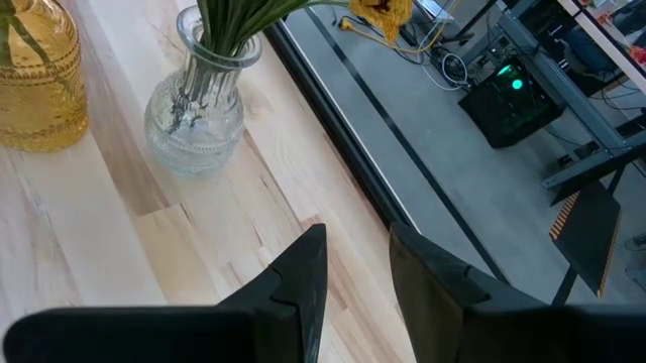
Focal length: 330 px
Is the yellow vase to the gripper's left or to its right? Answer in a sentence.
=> I'd say left.
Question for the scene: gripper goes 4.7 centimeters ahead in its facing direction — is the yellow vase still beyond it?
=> yes
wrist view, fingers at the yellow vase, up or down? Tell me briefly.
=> Looks like up.
